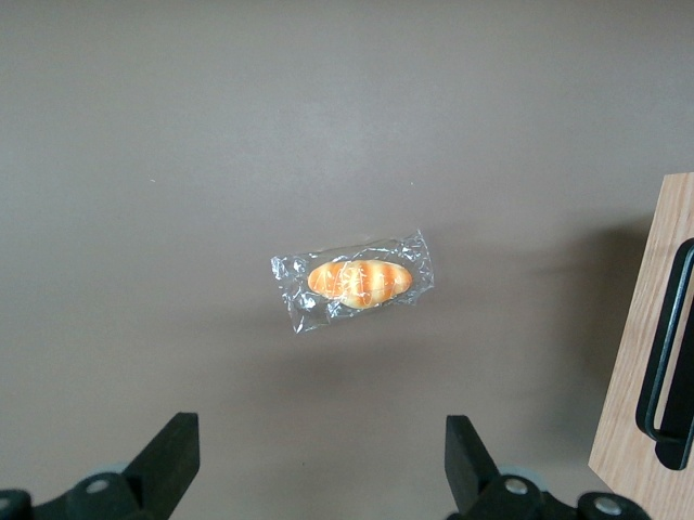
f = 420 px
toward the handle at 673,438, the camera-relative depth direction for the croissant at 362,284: closer
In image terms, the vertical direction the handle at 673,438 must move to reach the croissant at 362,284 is up.
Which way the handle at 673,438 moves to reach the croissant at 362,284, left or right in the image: left.
